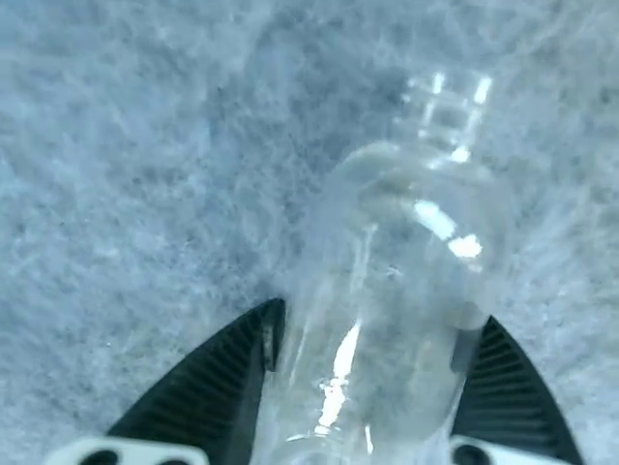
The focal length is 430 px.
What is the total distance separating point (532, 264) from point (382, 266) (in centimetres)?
4.1

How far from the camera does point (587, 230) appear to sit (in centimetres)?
11.3

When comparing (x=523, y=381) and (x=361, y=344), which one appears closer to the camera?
(x=523, y=381)

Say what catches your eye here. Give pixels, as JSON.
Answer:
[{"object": "clear bottle", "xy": [406, 252]}]

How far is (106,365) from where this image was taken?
0.126m

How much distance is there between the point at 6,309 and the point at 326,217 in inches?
3.66

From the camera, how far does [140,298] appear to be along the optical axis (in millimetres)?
119

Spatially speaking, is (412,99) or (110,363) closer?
(412,99)

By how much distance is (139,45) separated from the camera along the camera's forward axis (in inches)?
3.86

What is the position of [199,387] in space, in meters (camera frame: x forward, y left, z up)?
(0.091, 0.025, -0.032)

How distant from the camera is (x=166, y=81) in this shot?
0.100 m

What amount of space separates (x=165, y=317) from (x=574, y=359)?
4.58 inches

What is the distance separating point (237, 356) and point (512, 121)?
0.278 ft

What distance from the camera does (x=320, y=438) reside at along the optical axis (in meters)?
0.118

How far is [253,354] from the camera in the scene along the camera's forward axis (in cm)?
10.2

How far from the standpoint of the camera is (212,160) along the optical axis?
10.6 cm

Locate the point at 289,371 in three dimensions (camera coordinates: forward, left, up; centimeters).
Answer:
(11.6, 0.8, -3.7)
